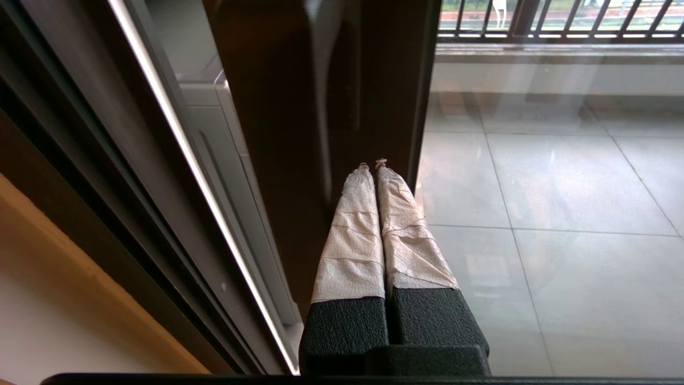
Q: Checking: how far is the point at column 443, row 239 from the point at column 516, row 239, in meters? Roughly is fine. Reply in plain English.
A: The distance of the point at column 443, row 239 from the point at column 516, row 239 is about 0.25 m.
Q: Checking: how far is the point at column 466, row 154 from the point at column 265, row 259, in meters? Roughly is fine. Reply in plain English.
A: The distance of the point at column 466, row 154 from the point at column 265, row 259 is about 1.09 m.
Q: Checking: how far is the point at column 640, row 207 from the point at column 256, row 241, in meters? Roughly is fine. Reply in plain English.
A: The distance of the point at column 640, row 207 from the point at column 256, row 241 is about 1.40 m.
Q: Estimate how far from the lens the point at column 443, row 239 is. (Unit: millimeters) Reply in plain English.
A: The depth of the point at column 443, row 239 is 1215 mm.
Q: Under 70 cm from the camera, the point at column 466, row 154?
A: no
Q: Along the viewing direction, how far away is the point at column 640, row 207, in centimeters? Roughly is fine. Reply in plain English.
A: From where the picture was taken, the point at column 640, row 207 is about 127 cm away.
